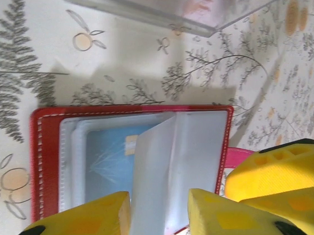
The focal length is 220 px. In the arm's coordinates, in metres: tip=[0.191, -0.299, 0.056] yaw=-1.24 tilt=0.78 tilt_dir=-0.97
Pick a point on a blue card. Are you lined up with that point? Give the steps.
Blue card: pixel (109, 165)
Spot straight below the gripper: (115, 173)
Error right in the picture ~ -0.002 m
Error up in the picture ~ 0.005 m
Picture right, in the arm's axes = (cos(yaw), sin(yaw)) = (cos(-1.24), sin(-1.24)) = (0.325, -0.946)
Picture up, in the arm's axes = (-sin(yaw), cos(yaw)) = (0.946, 0.325)
Move = error right * picture right + error up * picture up = -0.002 * (0.325, -0.946) + 0.005 * (0.946, 0.325) = (0.004, 0.004) m
Target = tip + move = (0.191, -0.299) + (0.004, 0.004) = (0.195, -0.295) m
Length of the move = sqrt(0.004**2 + 0.004**2) = 0.006 m
Lined up (within 0.02 m)? 0.006 < 0.02, so yes
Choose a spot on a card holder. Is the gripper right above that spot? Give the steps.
Card holder: pixel (37, 165)
Spot straight below the gripper: (115, 173)
Error right in the picture ~ -0.035 m
Error up in the picture ~ 0.015 m
Picture right, in the arm's axes = (cos(yaw), sin(yaw)) = (cos(-1.24), sin(-1.24)) = (0.325, -0.946)
Picture up, in the arm's axes = (-sin(yaw), cos(yaw)) = (0.946, 0.325)
Move = error right * picture right + error up * picture up = -0.035 * (0.325, -0.946) + 0.015 * (0.946, 0.325) = (0.003, 0.038) m
Target = tip + move = (0.191, -0.299) + (0.003, 0.038) = (0.194, -0.261) m
Length of the move = sqrt(0.003**2 + 0.038**2) = 0.038 m
Lined up (within 0.02 m)? 0.038 >= 0.02, so no
